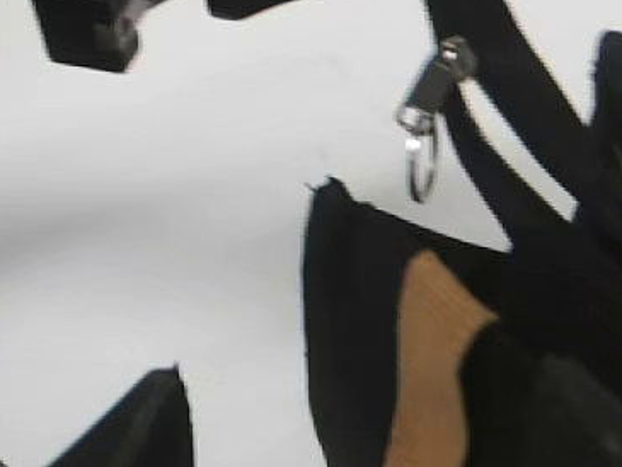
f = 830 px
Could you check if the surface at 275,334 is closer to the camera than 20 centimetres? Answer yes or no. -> No
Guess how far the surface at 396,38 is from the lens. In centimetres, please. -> It's 53.1 centimetres away.
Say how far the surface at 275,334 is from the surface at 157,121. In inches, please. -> It comes to 7.3 inches.
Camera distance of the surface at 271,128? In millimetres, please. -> 506 millimetres from the camera.
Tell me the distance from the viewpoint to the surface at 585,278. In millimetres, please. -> About 181 millimetres from the camera.
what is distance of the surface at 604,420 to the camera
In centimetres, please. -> Close to 9.6 centimetres.
